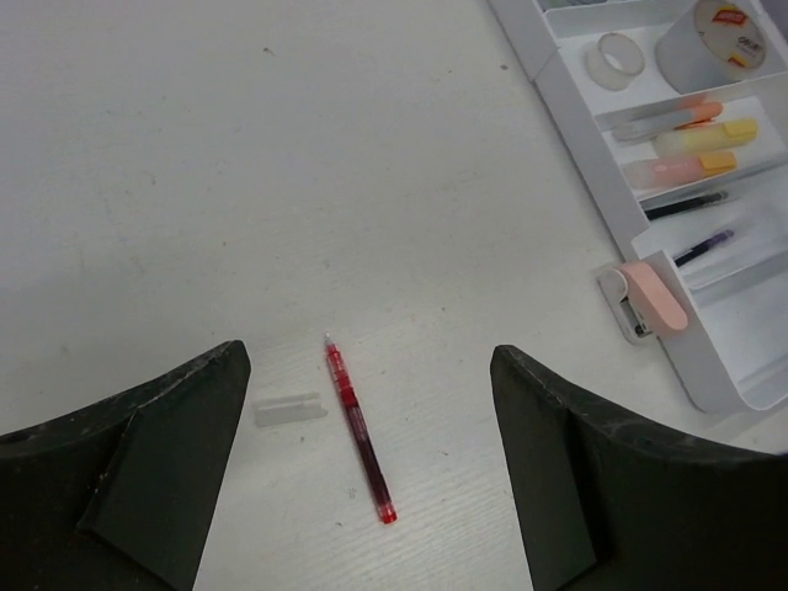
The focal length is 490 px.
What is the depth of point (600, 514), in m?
0.07
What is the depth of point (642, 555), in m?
0.07
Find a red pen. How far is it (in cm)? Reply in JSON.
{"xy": [337, 368], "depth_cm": 31.2}
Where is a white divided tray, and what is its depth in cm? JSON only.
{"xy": [754, 282], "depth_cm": 43.0}
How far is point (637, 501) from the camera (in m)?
0.06
